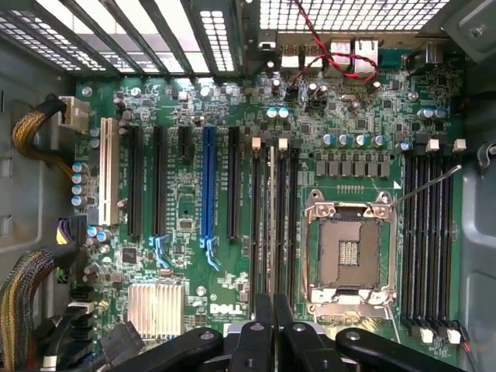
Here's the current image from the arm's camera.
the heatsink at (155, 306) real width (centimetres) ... 5
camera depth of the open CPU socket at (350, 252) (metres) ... 0.25
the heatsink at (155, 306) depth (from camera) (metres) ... 0.25
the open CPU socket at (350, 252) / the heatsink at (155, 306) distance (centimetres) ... 17
